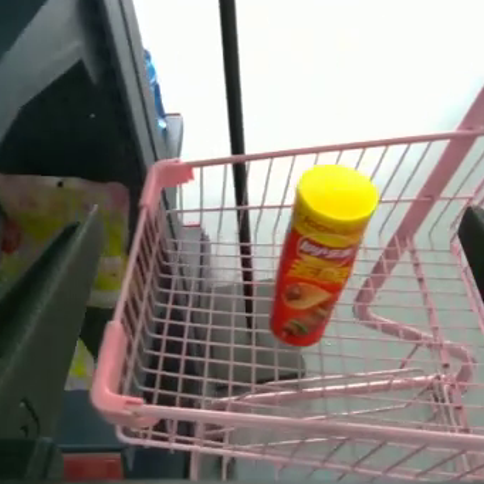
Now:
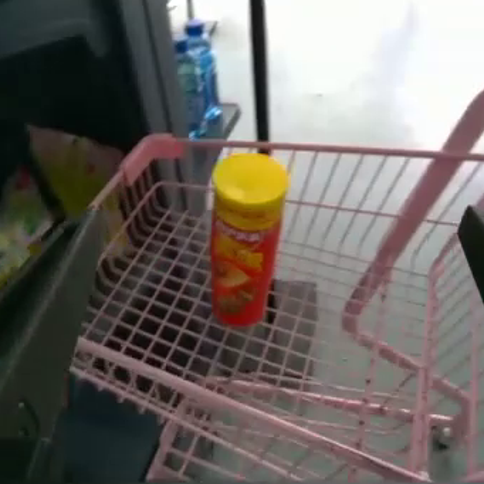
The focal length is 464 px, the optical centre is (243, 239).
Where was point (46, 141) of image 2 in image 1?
[19, 189]
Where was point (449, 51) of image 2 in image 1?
[327, 29]
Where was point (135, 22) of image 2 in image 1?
[120, 36]
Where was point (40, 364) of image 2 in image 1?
on the gripper
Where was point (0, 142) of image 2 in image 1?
out of view
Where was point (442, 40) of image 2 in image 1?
[318, 19]
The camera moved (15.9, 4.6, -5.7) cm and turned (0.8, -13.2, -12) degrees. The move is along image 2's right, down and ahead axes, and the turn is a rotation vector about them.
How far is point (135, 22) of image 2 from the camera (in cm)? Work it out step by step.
Match in image 1: (120, 36)
Lens distortion: small
Without the rotation = (120, 36) rotated by (-0.8, 13.2, 12) degrees = (272, 39)
Parallax in x = 272 - 135 = 137 px
Pixels from centre = 272 - 243 = 29 px
Depth = (focal length × move right - pixels from centre × move ahead) / parallax = (464 × 15.9 - 29 × (-5.7)) / 137 = (7377.6 - (-165.3)) / 137 = 7542.9 / 137 = 55.1 cm
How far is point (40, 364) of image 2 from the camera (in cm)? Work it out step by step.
Match in image 1: it moves with the camera, so can't triangulate
Depth by eye ≈ 8.6 cm
